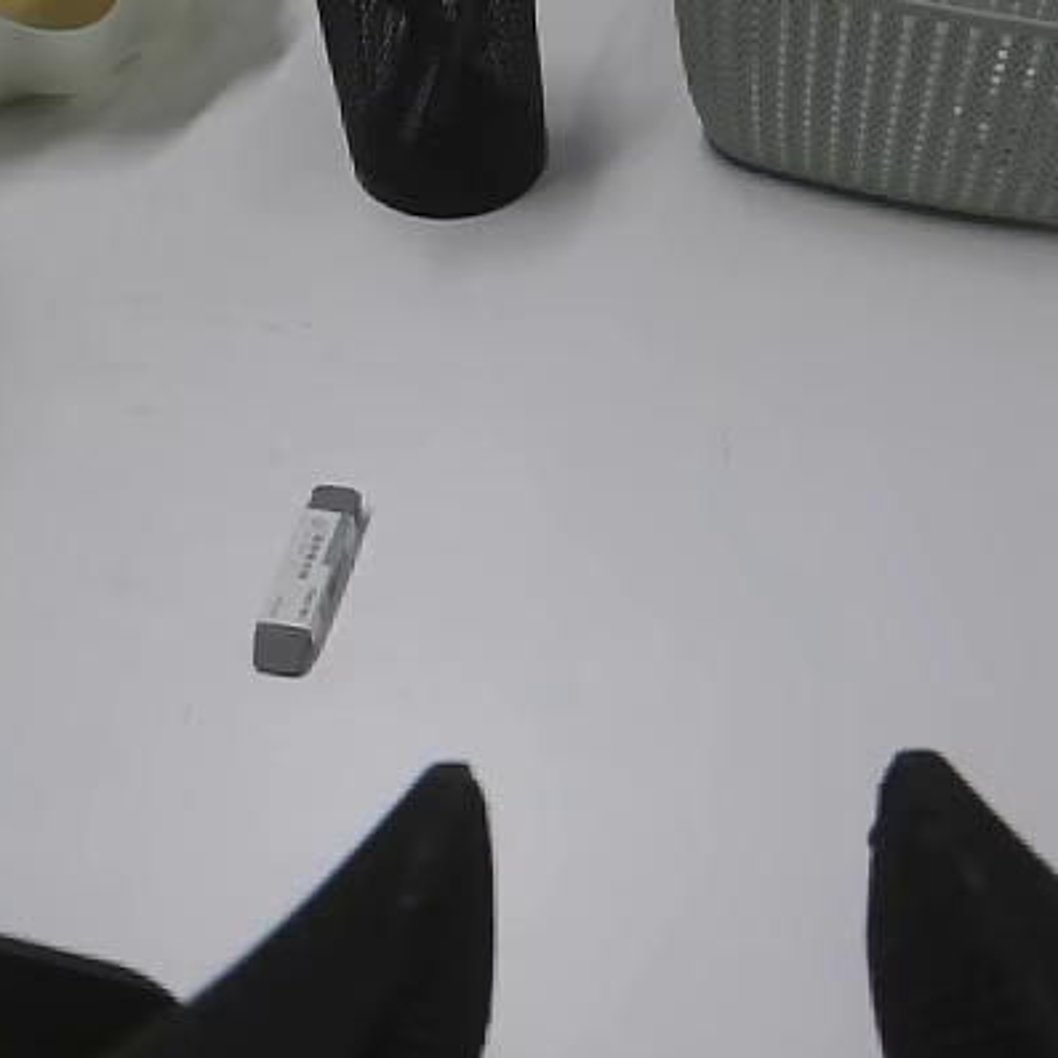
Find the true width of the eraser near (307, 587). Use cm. 1.9
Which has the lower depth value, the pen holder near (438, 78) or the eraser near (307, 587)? eraser
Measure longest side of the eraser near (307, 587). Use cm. 6.1
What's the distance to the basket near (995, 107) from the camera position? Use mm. 448
